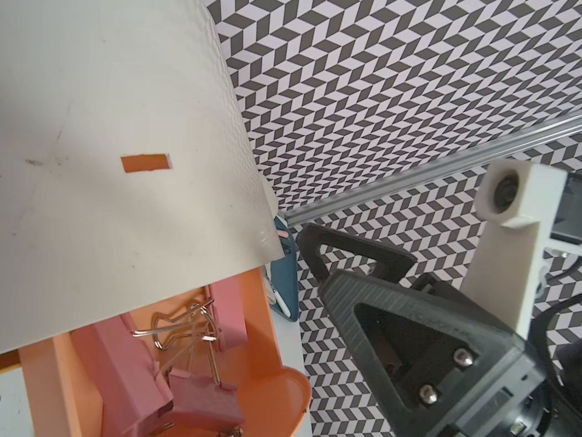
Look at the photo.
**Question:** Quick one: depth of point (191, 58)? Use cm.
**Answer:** 20.3

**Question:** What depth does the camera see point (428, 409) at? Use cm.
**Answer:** 16.9

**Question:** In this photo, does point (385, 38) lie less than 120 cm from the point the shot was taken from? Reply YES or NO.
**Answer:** YES

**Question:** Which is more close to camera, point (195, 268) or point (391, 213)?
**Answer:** point (195, 268)

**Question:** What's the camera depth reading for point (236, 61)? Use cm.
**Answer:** 52.1

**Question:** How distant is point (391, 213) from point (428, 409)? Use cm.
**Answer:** 77.6

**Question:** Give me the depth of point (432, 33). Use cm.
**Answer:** 54.8

